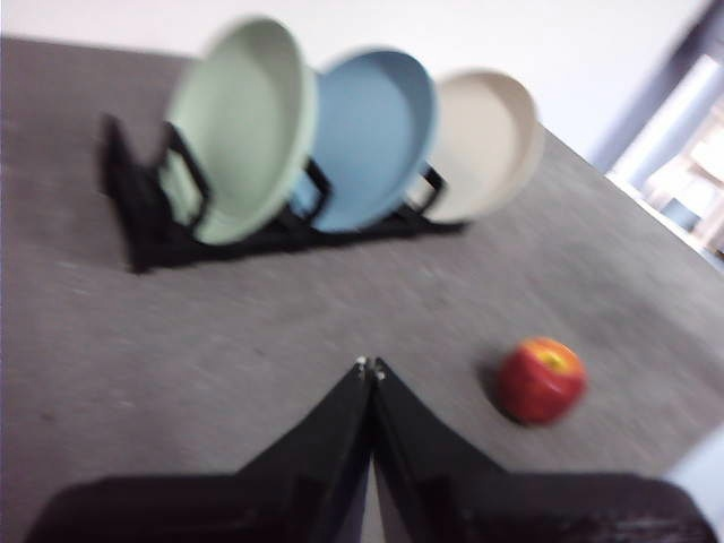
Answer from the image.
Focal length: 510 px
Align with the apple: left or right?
right
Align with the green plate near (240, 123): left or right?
left
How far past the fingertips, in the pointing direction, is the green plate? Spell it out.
fifteen inches
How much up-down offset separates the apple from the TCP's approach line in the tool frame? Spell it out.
down by six inches
